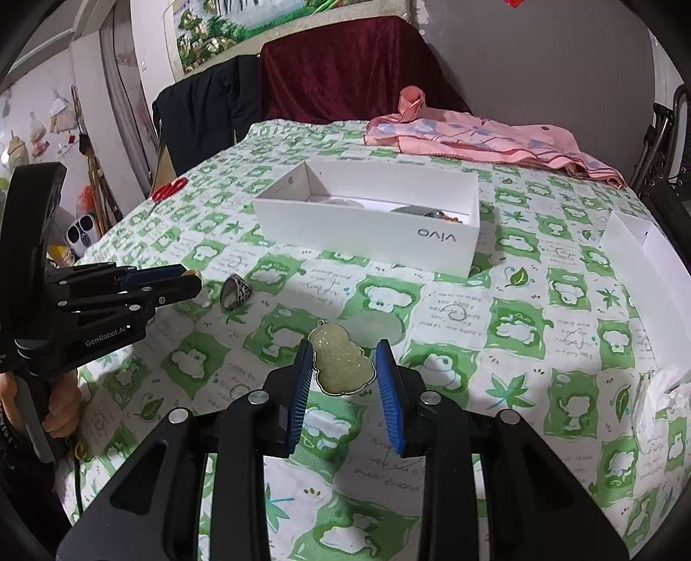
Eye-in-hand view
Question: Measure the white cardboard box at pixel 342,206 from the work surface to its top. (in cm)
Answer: It's 4.2 centimeters tall.

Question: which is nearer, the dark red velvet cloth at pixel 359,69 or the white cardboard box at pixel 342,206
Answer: The white cardboard box is closest.

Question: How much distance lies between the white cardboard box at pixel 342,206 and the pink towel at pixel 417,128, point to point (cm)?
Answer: It comes to 36.5 centimeters.

